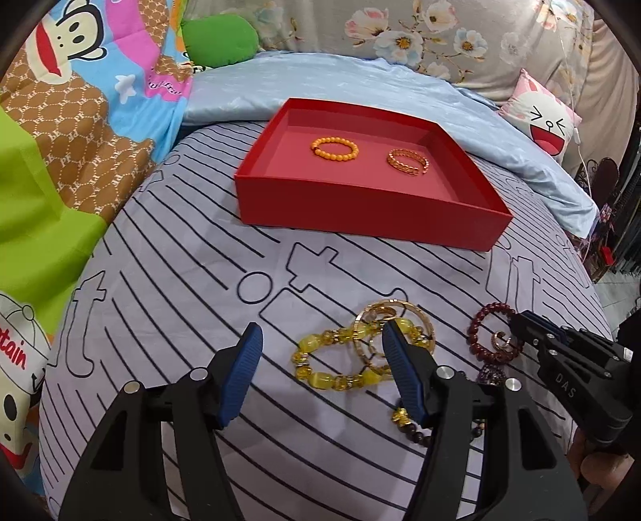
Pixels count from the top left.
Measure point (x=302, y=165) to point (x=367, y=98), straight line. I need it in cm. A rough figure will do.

About 27 centimetres.

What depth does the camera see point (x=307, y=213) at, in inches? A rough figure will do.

About 7 inches.

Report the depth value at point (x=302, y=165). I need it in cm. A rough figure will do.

About 27 centimetres.

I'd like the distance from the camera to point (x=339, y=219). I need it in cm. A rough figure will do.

About 19 centimetres.

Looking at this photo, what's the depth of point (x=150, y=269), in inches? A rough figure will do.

About 6 inches.

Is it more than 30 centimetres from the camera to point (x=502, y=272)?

No.

